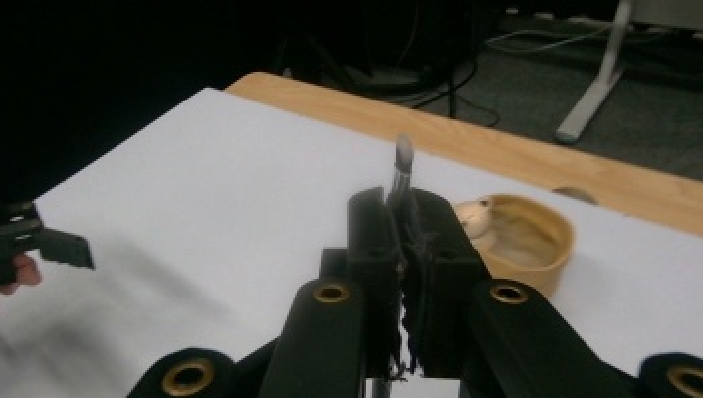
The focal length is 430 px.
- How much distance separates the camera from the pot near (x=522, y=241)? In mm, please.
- 342 mm.
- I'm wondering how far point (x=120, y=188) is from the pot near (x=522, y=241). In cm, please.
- 46.4 cm.
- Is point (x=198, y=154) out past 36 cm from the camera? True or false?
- True.
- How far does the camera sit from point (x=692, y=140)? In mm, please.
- 1339 mm.
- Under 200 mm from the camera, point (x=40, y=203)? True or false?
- False.
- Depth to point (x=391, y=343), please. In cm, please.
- 7.8 cm.
